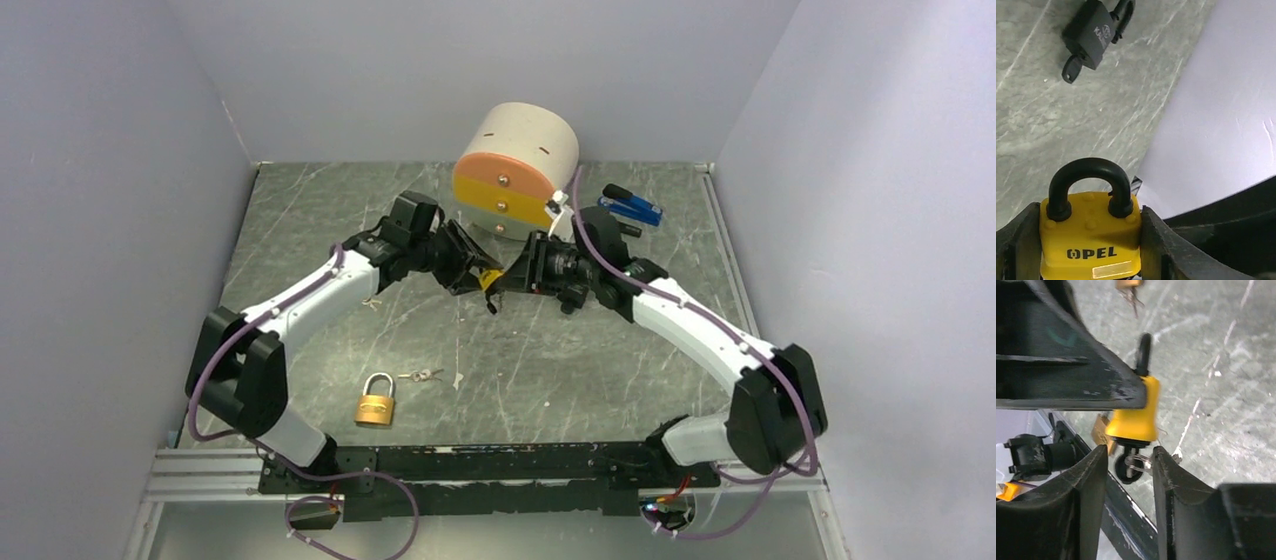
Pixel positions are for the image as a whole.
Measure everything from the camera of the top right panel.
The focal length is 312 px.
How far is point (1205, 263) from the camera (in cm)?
8.1
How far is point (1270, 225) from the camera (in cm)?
19.0
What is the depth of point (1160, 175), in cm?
76.9
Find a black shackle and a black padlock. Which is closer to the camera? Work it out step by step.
Black shackle: pixel (1089, 167), depth: about 11.7 cm
Black padlock: pixel (1093, 34), depth: about 30.6 cm
Comparison: 11.7 < 30.6
Closer to the camera: black shackle
